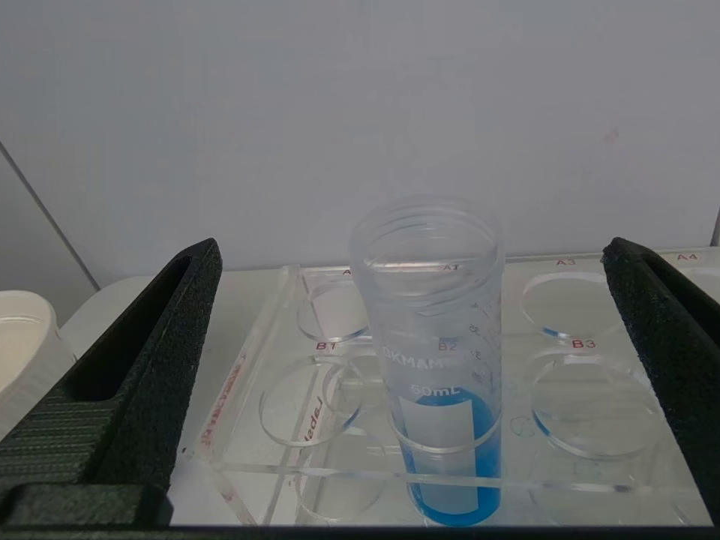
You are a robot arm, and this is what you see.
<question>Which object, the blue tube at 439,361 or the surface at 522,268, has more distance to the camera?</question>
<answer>The surface at 522,268</answer>
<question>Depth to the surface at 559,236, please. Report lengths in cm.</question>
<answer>Roughly 26.4 centimeters</answer>
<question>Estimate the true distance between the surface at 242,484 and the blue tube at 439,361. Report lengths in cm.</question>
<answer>Roughly 15.2 centimeters</answer>
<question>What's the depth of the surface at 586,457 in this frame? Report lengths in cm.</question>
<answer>Roughly 15.0 centimeters</answer>
